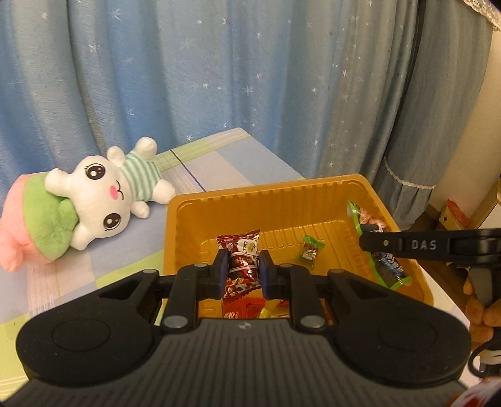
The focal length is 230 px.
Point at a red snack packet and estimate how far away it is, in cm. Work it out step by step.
Pixel: (240, 246)
Edges: (237, 234), (244, 295)
Apparent size = sqrt((244 - 237)^2 + (295 - 234)^2) = 61 px
Actual size: about 4.0 cm
Distance = focal length * actual size / apparent size = 230 * 4.0 / 61 = 15.1 cm
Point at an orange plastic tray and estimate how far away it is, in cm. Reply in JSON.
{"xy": [286, 211], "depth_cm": 31.5}
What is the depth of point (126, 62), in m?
0.41
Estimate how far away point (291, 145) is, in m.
0.83
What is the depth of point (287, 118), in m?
0.76
